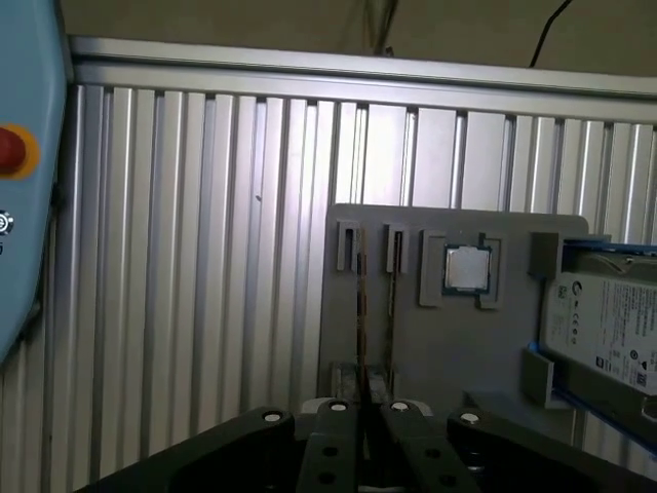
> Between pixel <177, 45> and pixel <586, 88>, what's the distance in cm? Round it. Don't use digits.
Thirty-two centimetres
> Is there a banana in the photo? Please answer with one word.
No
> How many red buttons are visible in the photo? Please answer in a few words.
One red button.
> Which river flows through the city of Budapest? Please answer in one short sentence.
The Danube flows through Budapest.
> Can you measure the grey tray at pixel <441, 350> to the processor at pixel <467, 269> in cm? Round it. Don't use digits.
Seven centimetres
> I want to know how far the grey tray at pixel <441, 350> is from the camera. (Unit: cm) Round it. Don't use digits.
Thirty-two centimetres
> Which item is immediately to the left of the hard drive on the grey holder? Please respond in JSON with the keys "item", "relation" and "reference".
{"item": "processor", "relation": "left of", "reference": "hard drive"}
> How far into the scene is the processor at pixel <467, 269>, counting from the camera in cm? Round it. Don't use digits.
Thirty centimetres
